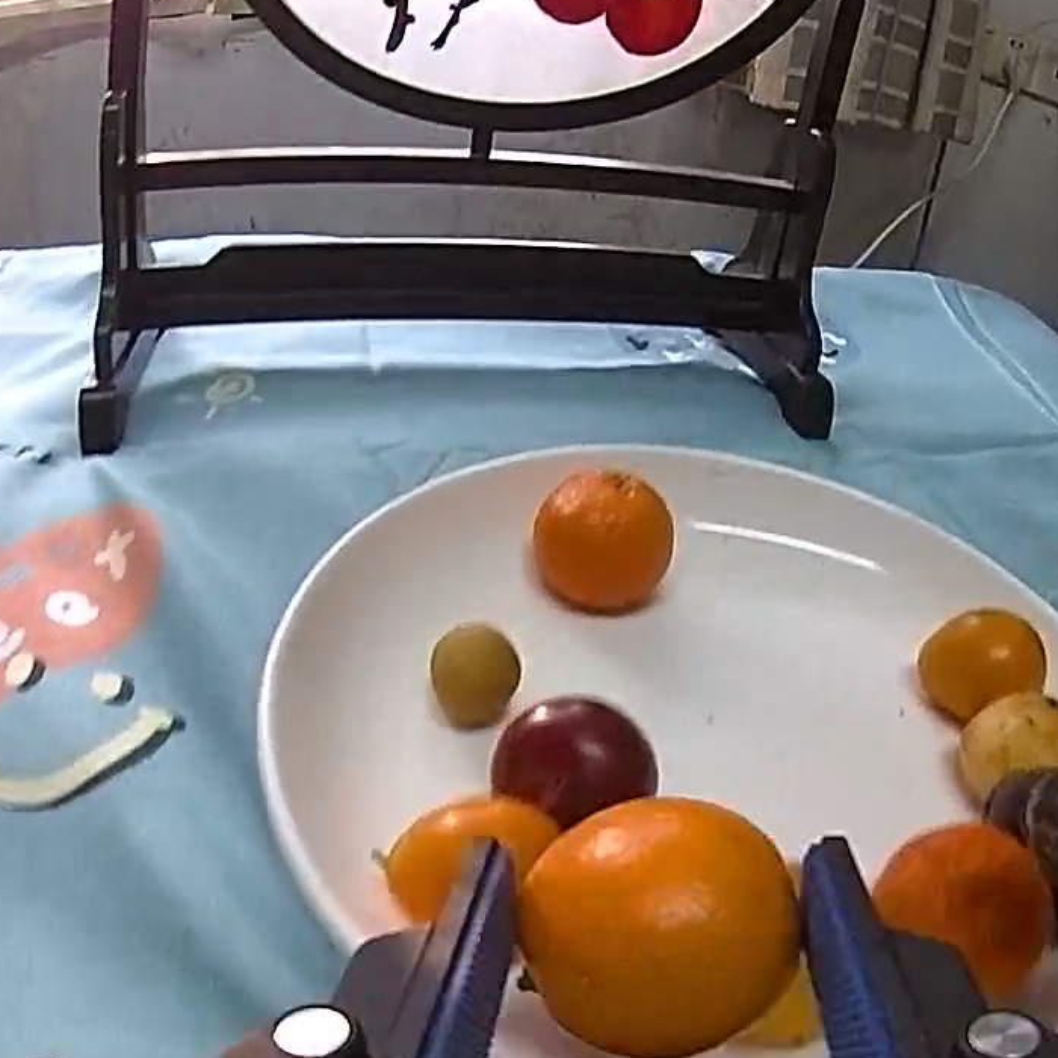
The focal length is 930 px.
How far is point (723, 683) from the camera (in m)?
0.292
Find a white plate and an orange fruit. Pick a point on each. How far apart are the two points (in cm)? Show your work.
White plate: at (768, 668), depth ≈ 30.2 cm
Orange fruit: at (658, 915), depth ≈ 11.1 cm
Gap across the image ≈ 4.2 cm
Depth gap = 30.2 − 11.1 = 19.1 cm
Distance = √(gap across the image² + depth gap²) = √(4.2² + 19.1²) = 19.6 cm
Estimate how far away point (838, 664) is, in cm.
30.9
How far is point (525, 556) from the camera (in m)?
0.309
